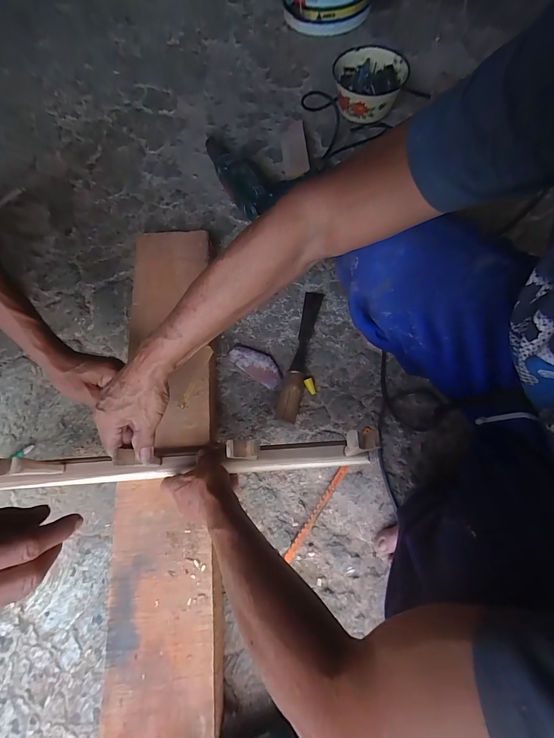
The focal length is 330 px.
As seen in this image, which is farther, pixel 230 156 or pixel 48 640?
pixel 230 156

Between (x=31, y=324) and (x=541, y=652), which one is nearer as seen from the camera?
(x=541, y=652)

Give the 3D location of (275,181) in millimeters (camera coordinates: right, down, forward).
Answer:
(-5, -465, 810)

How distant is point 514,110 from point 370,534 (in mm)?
563

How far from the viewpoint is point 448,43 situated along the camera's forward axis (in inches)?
37.86

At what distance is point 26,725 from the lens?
0.473 m

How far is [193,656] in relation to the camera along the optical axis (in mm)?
443

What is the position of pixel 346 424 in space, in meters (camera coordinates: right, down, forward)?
(0.129, 0.102, 0.606)

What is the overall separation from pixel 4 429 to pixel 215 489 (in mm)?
496

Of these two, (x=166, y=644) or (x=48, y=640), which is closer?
(x=166, y=644)

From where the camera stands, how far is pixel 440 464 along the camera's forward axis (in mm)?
582

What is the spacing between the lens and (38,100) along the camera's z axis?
88.7cm

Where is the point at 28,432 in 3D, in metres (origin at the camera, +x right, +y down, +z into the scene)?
(-0.467, 0.119, 0.613)

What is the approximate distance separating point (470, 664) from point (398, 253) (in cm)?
27.8

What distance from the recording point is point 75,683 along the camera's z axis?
0.489m

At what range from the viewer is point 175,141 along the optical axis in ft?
2.835

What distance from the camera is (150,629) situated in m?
0.454

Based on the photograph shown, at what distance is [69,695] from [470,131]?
0.820 meters

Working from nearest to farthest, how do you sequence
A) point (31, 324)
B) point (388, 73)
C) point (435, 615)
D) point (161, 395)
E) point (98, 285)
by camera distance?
point (435, 615) → point (161, 395) → point (31, 324) → point (98, 285) → point (388, 73)

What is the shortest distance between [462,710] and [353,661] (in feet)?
0.224

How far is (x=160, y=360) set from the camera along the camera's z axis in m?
0.352

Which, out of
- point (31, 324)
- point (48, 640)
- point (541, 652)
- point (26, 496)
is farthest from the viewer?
point (26, 496)

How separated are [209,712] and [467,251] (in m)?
0.628
